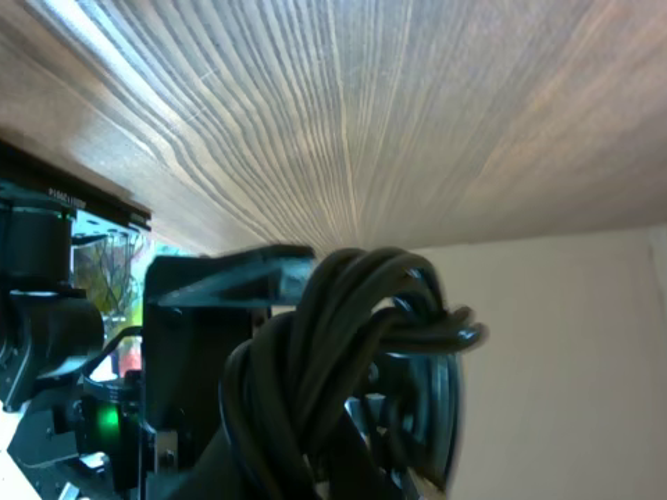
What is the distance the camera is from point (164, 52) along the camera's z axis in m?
0.21

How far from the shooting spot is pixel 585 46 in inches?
9.81

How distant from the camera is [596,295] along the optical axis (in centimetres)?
79.5

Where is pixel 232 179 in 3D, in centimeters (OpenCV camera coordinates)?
(-9.1, -6.3, 39.9)

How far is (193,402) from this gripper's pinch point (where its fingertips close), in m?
0.10

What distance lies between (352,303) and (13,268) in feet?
1.05

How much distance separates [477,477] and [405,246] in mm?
402

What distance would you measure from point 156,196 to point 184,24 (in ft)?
0.84

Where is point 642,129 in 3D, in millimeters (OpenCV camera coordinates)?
(240, -94, 372)

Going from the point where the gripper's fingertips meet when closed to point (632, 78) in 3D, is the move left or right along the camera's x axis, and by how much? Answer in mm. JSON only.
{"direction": "right", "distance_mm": 190}

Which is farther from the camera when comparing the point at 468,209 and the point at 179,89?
the point at 468,209

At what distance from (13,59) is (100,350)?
213 mm

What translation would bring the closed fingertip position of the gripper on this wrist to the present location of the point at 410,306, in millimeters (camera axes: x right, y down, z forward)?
(28, -21, 15)

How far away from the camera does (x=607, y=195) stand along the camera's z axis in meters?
0.56

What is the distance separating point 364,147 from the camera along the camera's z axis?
35.5cm

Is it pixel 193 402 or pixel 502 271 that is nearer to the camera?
pixel 193 402

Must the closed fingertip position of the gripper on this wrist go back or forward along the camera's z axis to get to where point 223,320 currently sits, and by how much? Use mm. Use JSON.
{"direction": "forward", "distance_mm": 105}

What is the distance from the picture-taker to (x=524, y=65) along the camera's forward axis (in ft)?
0.86

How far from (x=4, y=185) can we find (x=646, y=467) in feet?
3.07

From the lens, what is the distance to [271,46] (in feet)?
0.72

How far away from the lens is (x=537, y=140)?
374 mm

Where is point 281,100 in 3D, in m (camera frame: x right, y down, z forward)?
(-0.032, -0.090, 0.271)

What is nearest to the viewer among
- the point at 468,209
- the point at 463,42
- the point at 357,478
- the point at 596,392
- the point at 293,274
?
the point at 357,478

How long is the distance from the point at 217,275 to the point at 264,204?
0.33m

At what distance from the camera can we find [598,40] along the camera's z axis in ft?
0.81

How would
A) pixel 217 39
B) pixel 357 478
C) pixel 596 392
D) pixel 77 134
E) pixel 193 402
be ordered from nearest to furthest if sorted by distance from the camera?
pixel 357 478
pixel 193 402
pixel 217 39
pixel 77 134
pixel 596 392

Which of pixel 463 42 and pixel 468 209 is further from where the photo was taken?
pixel 468 209
